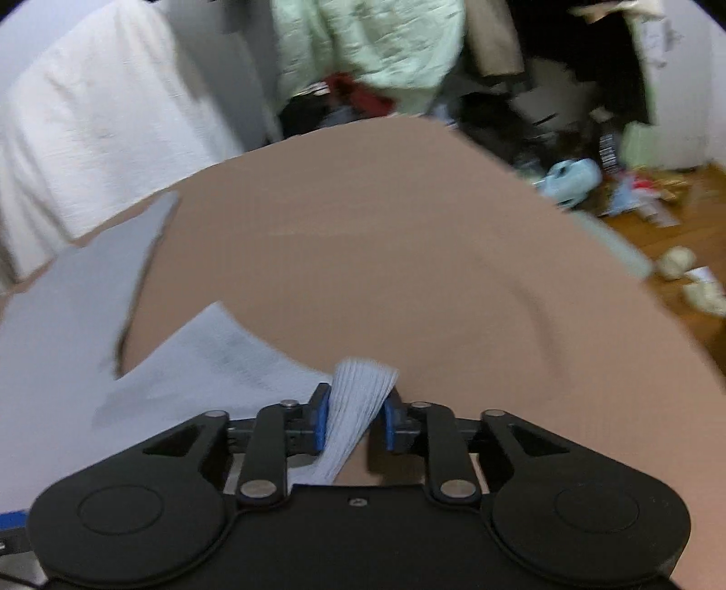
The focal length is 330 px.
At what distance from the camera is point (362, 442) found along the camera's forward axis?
0.420 feet

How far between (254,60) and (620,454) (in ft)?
3.29

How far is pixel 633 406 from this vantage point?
11.6 centimetres

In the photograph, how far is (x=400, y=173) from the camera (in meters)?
0.29

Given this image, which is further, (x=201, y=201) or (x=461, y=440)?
(x=201, y=201)

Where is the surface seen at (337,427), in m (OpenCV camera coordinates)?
(-0.006, 0.041, 0.120)

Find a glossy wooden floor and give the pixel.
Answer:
(635, 236)

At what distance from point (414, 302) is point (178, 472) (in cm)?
15.6

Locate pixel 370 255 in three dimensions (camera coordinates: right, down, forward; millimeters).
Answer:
(12, -43, 227)

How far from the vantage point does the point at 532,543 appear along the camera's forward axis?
39 millimetres

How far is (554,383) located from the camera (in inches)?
5.38

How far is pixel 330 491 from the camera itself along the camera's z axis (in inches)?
2.28

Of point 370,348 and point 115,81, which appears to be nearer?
point 370,348

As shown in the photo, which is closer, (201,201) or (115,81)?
(201,201)

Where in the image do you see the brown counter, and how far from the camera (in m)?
(386, 250), 0.227 m

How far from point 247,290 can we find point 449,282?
0.14 m

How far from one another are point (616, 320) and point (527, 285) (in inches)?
2.37

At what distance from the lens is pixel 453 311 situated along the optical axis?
0.18 m

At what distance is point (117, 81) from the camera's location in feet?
1.74
